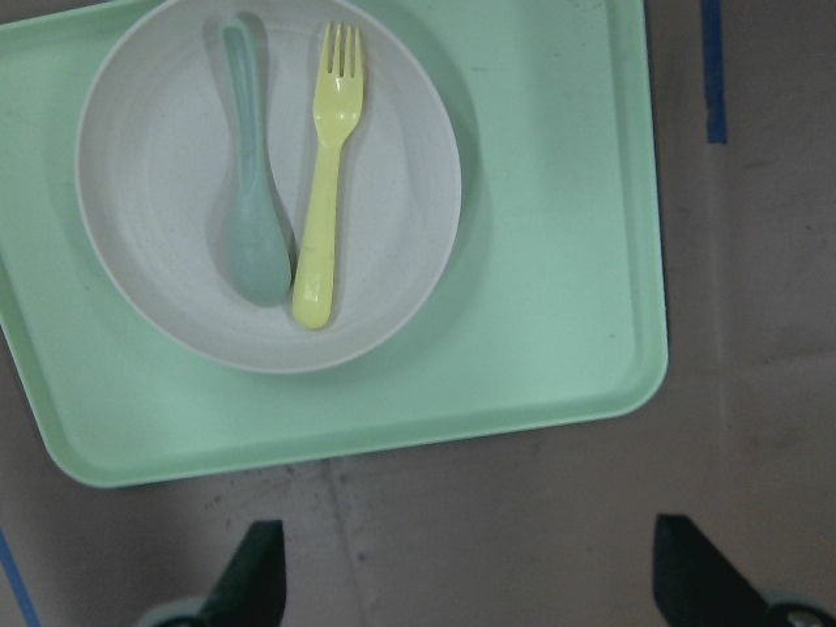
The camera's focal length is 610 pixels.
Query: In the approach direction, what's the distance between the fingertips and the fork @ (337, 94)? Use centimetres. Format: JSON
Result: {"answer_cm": 16.3}
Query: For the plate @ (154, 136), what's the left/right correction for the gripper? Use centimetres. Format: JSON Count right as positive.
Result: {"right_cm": -15.4}
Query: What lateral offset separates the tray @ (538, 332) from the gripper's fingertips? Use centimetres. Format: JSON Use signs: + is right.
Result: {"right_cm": 5.4}
